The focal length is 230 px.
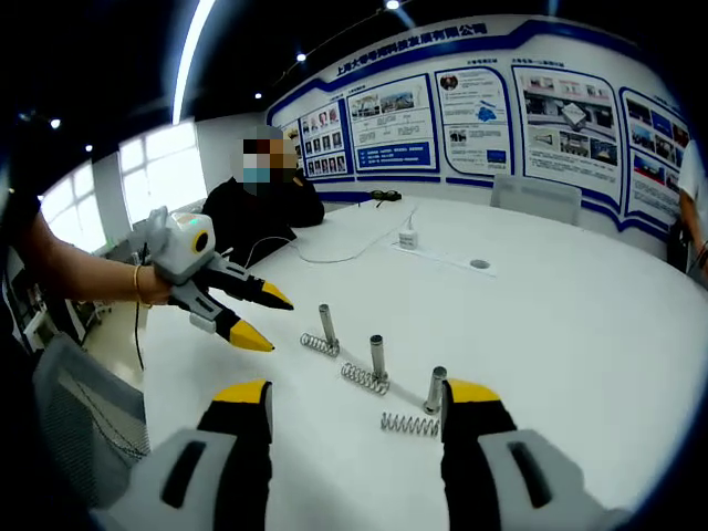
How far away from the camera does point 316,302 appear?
0.37m

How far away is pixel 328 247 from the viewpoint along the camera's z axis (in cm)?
59.3

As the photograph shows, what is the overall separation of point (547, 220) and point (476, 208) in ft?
1.02

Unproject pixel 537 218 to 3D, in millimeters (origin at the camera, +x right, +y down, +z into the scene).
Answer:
(703, -217, 696)

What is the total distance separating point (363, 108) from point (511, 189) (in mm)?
2290

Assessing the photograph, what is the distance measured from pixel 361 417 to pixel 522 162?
7.038 feet

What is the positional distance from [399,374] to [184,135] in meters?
5.10

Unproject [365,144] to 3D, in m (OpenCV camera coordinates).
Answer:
(0.096, -1.598, 2.563)

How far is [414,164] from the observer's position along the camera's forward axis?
2.25 meters

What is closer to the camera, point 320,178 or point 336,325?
point 336,325

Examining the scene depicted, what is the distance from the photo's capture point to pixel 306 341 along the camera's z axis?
0.938ft

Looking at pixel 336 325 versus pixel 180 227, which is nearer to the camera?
pixel 180 227

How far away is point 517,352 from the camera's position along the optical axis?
0.22m

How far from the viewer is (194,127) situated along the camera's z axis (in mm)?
2967

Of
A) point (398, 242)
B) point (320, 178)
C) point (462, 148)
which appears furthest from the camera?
point (320, 178)

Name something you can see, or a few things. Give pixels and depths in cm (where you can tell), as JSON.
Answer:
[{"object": "posters", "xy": [487, 111], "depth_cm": 141.5}, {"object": "long strip light", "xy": [190, 45]}]

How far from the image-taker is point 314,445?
0.531 ft

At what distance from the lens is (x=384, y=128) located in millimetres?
2267
